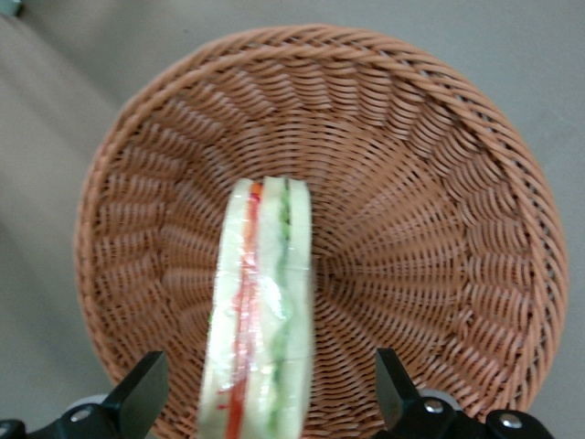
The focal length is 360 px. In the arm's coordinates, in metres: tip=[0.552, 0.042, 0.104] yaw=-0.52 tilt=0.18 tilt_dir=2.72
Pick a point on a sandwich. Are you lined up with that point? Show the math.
Sandwich: at (260, 320)
Where the gripper would land: (273, 329)
Offset right in the image ≈ -0.006 m
Offset up in the image ≈ 0.003 m
Image right, in the arm's axes = (cos(yaw), sin(yaw)) = (cos(-0.52), sin(-0.52)) = (0.868, -0.497)
Image up, in the arm's axes = (-sin(yaw), cos(yaw)) = (0.497, 0.868)
Move = offset right × image right + offset up × image up = -0.006 × (0.868, -0.497) + 0.003 × (0.497, 0.868) = (-0.004, 0.006) m
Target = tip + move = (0.552, 0.042) + (-0.004, 0.006) = (0.548, 0.048) m
Length of the move = √((-0.004)² + 0.006²) = 0.007 m
Lined up (within 0.02 m)? 0.007 < 0.02, so yes
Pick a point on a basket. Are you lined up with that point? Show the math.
Basket: at (439, 230)
Where the gripper would land: (273, 329)
Offset right in the image ≈ 0.093 m
Offset up in the image ≈ 0.035 m
Image right, in the arm's axes = (cos(yaw), sin(yaw)) = (cos(-0.52), sin(-0.52)) = (0.868, -0.497)
Image up, in the arm's axes = (-sin(yaw), cos(yaw)) = (0.497, 0.868)
Move = offset right × image right + offset up × image up = 0.093 × (0.868, -0.497) + 0.035 × (0.497, 0.868) = (0.098, -0.016) m
Target = tip + move = (0.552, 0.042) + (0.098, -0.016) = (0.650, 0.026) m
Length of the move = √(0.098² + (-0.016)²) = 0.099 m
Lined up (within 0.02 m)? 0.099 ≥ 0.02, so no
